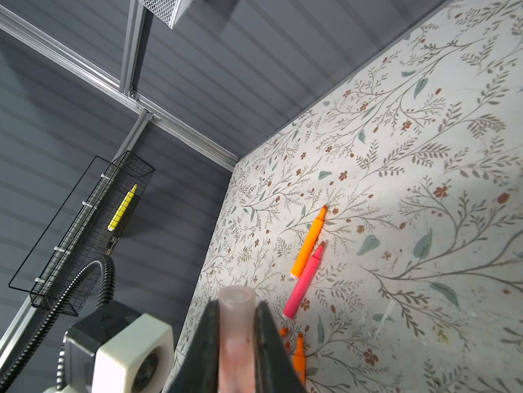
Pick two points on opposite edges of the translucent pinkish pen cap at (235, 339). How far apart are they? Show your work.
Actual size ≈ 1.1 cm
Endpoints: (219, 339), (253, 339)
Apparent size = 253 − 219 = 34 px
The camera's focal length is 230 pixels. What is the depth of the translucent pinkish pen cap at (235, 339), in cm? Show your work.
Depth = focal length × actual size / apparent size = 230 × 1.1 / 34 = 7.4 cm
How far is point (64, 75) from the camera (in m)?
0.721
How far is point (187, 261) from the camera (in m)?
0.759
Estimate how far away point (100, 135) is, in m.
0.725
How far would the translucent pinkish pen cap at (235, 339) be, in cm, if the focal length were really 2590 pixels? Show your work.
Depth = focal length × actual size / apparent size = 2590 × 1.1 / 34 = 83.8 cm
